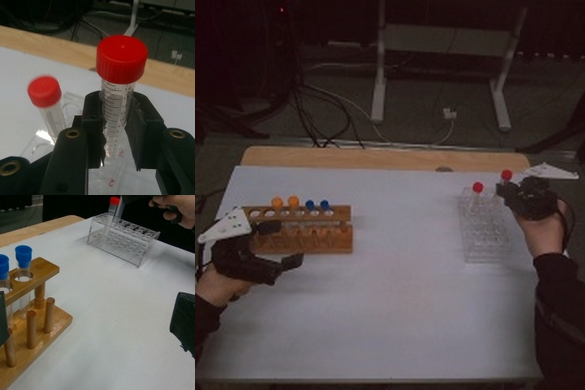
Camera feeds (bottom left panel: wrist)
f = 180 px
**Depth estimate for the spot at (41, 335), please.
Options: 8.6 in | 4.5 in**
8.6 in

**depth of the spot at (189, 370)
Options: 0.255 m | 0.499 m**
0.255 m

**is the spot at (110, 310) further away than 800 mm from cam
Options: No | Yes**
No

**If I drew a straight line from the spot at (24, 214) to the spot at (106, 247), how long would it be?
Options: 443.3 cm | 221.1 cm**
221.1 cm

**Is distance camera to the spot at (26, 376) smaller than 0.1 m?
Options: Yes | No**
No

